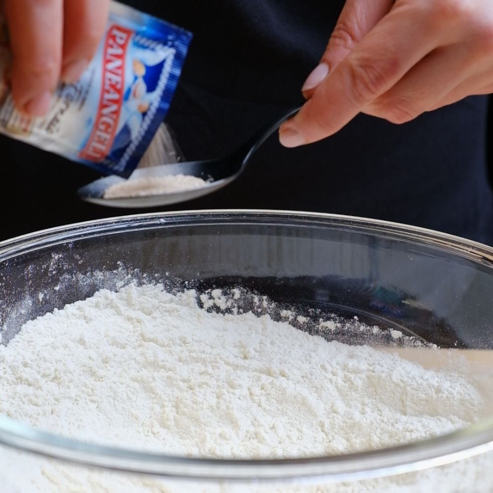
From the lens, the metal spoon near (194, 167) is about 43.4cm away.
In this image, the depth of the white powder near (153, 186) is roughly 40.2cm.
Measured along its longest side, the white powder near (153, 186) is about 4.4cm.
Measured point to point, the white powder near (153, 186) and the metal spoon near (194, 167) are 3.8cm apart.
